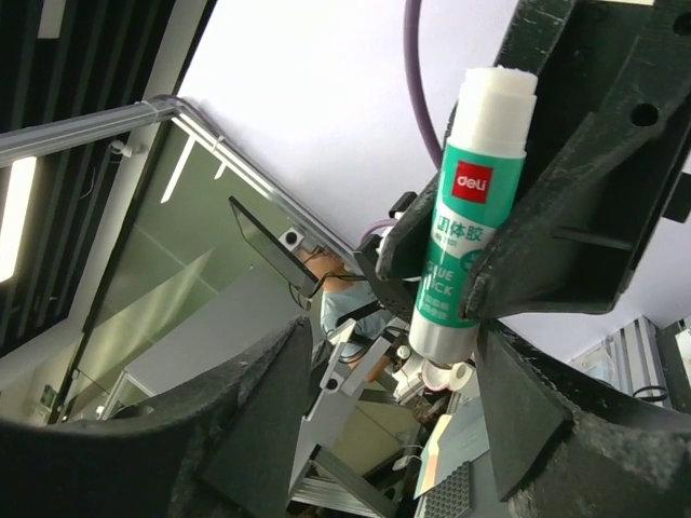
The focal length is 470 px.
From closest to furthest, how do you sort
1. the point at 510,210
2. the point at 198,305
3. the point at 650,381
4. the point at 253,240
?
the point at 510,210, the point at 650,381, the point at 253,240, the point at 198,305

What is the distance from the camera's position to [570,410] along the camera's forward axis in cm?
6.9

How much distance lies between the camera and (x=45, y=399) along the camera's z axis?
15.690ft

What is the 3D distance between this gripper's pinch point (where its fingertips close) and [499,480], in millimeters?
56

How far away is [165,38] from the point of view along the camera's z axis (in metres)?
2.54

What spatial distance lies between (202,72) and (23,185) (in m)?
2.21

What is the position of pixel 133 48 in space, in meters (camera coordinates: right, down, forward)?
(-1.078, -1.080, 2.509)

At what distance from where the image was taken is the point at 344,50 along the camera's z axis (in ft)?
2.50

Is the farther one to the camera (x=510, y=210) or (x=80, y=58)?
(x=80, y=58)

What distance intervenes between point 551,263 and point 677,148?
56mm

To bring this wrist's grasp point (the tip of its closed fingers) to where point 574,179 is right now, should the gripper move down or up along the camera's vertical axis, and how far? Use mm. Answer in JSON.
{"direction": "up", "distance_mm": 41}

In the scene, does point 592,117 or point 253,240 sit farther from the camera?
point 253,240

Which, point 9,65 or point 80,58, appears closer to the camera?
point 9,65

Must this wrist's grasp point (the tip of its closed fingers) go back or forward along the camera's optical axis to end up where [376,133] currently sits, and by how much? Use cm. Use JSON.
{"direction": "forward", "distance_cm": 65.8}

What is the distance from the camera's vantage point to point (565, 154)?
0.406 feet

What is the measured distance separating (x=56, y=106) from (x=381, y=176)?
2.24m

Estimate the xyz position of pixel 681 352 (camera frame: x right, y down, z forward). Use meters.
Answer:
(0.486, 0.135, 0.623)

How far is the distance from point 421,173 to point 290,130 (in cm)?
25.9

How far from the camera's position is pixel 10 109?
220.4cm

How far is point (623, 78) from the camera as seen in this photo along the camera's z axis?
0.431 ft

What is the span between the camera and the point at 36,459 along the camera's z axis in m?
0.04

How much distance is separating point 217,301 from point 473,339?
2.65 metres

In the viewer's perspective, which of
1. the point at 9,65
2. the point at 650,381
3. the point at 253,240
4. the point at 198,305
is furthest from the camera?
the point at 198,305

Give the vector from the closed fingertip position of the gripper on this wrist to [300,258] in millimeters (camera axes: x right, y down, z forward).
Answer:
(-102, -21, 804)

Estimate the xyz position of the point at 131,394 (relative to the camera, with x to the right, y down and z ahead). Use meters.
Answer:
(-1.073, 0.685, 2.457)

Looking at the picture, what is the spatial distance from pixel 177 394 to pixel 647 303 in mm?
861

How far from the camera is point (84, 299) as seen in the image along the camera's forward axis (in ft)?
13.35
